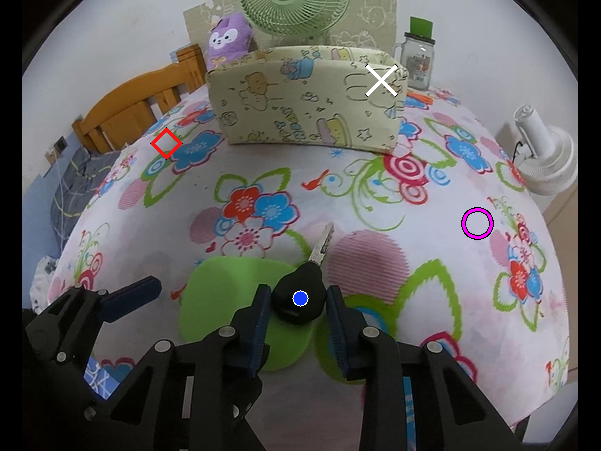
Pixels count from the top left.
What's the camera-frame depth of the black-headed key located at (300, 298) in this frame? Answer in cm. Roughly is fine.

11

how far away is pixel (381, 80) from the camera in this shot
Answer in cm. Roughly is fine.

13

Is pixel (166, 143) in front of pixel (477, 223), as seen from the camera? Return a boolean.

false

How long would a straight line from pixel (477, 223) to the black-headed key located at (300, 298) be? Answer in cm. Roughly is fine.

18

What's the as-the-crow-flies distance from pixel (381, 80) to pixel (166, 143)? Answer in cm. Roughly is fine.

32

